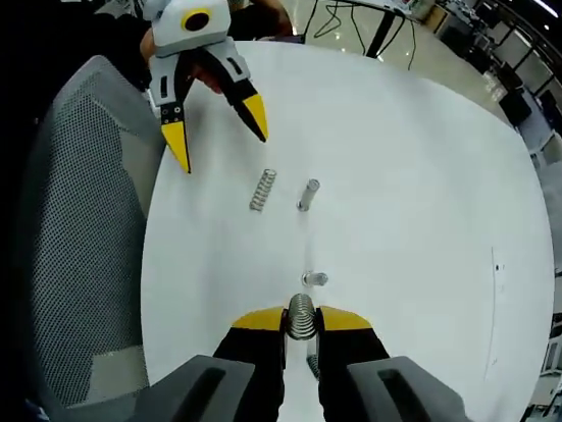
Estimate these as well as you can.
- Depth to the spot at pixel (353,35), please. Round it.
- About 150 cm from the camera.
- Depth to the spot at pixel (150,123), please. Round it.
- About 26 cm from the camera.
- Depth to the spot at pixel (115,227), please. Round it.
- About 22 cm from the camera.
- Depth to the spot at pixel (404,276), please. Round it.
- About 24 cm from the camera.
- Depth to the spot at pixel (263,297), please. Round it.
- About 22 cm from the camera.
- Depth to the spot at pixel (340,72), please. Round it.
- About 35 cm from the camera.
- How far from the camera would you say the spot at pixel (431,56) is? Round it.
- Roughly 178 cm from the viewpoint.
